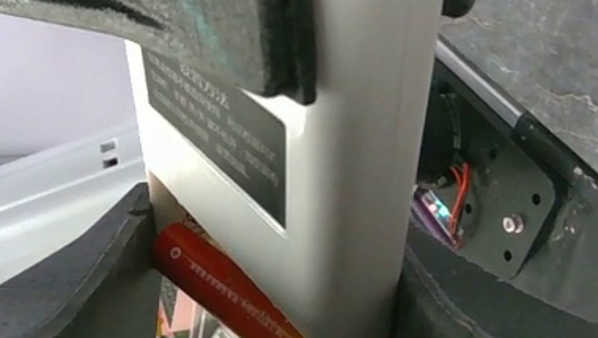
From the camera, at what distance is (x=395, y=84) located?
0.228 feet

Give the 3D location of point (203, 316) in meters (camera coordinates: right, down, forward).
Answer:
(-0.115, 0.175, 0.822)

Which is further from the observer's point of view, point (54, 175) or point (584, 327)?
point (54, 175)

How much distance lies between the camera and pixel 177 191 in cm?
11.6

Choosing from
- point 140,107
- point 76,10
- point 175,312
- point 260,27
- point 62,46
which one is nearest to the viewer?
point 260,27

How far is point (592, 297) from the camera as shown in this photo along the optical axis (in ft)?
1.126

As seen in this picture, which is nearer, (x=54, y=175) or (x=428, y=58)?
(x=428, y=58)

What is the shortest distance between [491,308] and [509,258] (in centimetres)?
32.6

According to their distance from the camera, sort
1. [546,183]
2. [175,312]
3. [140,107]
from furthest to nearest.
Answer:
[175,312]
[546,183]
[140,107]

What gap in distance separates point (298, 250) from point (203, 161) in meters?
0.022

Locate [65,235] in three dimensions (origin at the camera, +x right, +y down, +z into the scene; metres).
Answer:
(-0.124, 0.035, 0.358)

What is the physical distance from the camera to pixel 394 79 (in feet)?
0.226

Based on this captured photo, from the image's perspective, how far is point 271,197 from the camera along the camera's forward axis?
87 millimetres

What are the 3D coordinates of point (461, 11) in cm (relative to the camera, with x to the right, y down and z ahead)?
(1.8, -1.7, 7.5)

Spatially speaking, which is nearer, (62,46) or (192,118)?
(192,118)

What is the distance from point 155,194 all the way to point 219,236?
21 mm

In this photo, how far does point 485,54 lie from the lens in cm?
40.5

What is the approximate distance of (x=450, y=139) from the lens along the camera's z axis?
414 mm

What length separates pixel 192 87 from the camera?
9.3 cm

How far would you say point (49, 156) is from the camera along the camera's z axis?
367mm

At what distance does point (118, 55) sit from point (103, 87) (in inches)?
1.52

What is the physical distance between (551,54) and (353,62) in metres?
0.324

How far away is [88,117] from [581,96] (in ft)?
1.645
